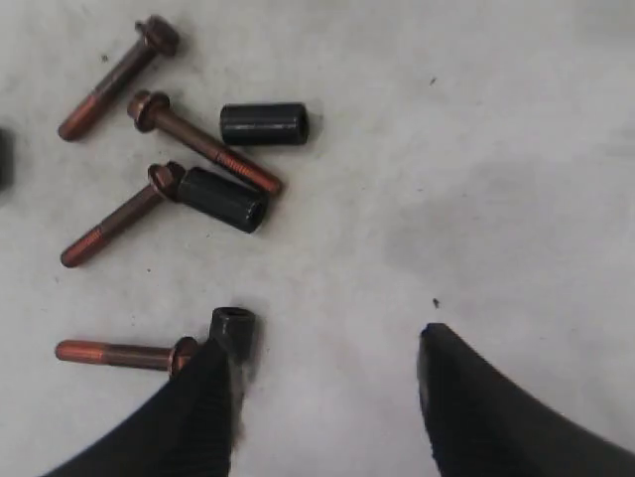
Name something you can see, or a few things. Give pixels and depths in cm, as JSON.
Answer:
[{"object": "bare bolt", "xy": [120, 352], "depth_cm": 20.3}, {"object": "upright sleeve", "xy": [233, 333], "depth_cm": 19.0}]

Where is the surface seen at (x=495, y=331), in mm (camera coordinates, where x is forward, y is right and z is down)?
(182, 65, 42)

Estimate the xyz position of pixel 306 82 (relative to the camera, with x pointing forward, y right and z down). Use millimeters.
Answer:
(193, -6, -53)

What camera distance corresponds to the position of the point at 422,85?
7.26 inches

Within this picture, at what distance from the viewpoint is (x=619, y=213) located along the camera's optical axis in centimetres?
17.2

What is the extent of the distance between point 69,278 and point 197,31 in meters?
0.12

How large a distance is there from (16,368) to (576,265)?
0.783 feet

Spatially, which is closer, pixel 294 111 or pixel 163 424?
pixel 163 424

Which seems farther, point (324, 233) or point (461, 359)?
point (324, 233)

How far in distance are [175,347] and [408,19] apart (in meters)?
0.16

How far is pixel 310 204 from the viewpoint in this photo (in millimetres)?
194

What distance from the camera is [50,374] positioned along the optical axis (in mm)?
218

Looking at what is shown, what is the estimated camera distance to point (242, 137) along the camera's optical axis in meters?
0.19

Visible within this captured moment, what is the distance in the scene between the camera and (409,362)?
189mm

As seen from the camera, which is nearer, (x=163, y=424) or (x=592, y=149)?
(x=163, y=424)

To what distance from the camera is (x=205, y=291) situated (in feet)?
0.67

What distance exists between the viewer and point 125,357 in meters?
0.20

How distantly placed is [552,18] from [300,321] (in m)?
0.15
